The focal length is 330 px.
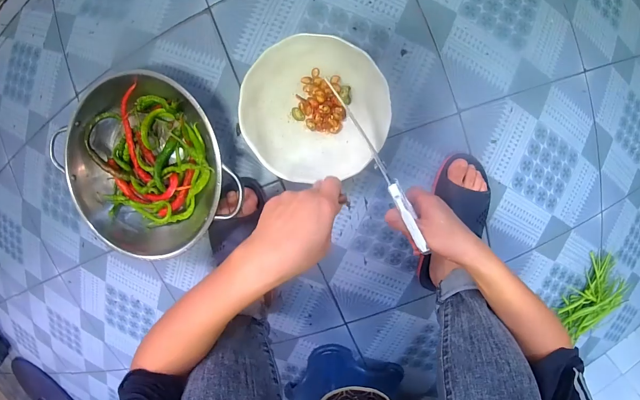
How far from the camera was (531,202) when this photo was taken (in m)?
0.53

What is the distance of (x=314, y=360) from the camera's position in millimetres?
626

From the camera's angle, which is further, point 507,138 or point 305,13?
point 507,138

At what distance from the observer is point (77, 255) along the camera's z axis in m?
0.58

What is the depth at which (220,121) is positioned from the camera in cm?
49.6

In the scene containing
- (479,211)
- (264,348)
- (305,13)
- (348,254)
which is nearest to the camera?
(264,348)

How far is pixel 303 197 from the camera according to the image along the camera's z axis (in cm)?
32.8

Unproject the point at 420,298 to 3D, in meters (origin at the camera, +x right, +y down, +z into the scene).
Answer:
(0.191, 0.188, 0.589)

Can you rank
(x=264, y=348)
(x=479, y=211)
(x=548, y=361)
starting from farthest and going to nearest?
(x=479, y=211) → (x=264, y=348) → (x=548, y=361)

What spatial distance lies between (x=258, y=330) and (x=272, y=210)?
17.7 cm

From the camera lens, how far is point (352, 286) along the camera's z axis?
1.898 feet

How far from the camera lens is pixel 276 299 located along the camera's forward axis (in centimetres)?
58.7

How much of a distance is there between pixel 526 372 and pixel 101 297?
0.80 meters

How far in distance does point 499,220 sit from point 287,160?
15.51 inches

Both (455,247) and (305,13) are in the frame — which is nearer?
(455,247)

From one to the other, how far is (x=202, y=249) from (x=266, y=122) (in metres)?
0.27

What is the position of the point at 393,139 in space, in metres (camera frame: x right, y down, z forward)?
(0.115, -0.094, 0.499)

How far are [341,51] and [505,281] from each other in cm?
34.7

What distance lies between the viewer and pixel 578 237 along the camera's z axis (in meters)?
0.55

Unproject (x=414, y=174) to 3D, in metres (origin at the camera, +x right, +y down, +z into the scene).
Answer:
(0.152, -0.041, 0.514)

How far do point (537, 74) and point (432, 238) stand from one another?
0.38m

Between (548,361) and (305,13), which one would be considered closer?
(548,361)

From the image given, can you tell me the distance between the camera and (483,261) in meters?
0.33
